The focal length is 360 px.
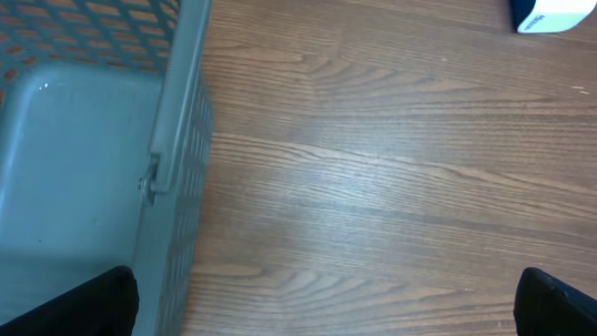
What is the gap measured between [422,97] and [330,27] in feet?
0.527

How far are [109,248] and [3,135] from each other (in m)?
0.183

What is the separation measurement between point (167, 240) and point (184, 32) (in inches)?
4.60

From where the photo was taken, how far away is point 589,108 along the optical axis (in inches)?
19.49

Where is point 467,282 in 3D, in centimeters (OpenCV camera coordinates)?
(22.3, 15.1, 46.3)

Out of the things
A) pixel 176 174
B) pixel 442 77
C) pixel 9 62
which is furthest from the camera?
pixel 442 77

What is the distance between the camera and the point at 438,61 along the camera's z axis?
0.494 metres

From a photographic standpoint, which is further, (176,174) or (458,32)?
(458,32)

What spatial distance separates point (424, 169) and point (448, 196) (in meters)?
0.050

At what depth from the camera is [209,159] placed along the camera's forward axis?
469 mm

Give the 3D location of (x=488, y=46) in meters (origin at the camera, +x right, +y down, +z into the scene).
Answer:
(0.276, -0.177, 0.499)

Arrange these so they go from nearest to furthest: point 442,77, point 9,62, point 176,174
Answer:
point 176,174, point 9,62, point 442,77

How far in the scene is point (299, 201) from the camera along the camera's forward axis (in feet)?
1.533

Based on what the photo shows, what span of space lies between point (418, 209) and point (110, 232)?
38.8cm

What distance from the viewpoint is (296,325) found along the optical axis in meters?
0.452

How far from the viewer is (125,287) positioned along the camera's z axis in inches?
3.70

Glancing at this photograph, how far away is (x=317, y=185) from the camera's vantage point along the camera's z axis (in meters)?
0.470

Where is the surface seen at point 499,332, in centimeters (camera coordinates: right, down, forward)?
(26.4, 21.6, 45.8)

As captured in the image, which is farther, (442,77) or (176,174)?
(442,77)

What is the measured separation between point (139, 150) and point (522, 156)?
512 mm

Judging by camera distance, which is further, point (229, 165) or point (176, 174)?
point (229, 165)

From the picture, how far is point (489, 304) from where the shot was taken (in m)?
0.461

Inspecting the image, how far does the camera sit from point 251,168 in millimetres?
470
